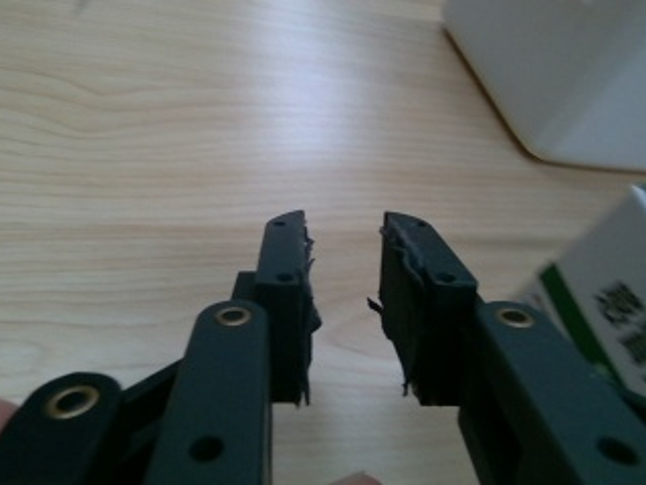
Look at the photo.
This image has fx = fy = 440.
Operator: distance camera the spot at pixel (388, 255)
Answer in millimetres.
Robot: 100
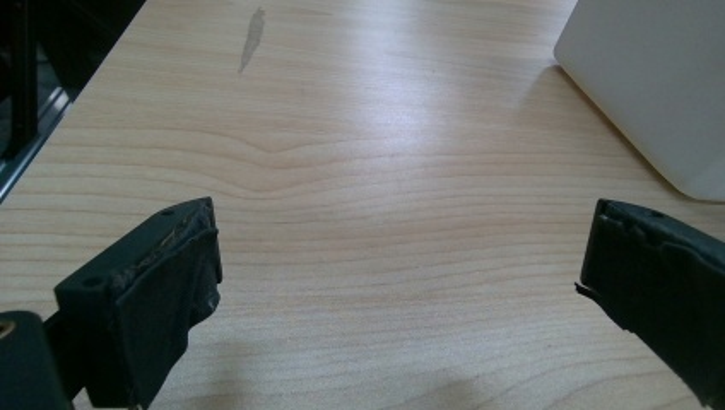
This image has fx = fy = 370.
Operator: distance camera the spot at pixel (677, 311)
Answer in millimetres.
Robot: 69
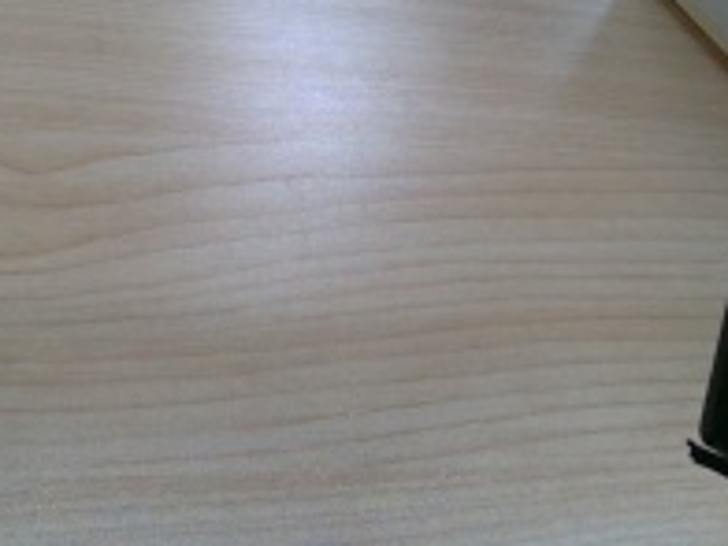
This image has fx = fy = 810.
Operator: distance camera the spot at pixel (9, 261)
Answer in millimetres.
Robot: 146
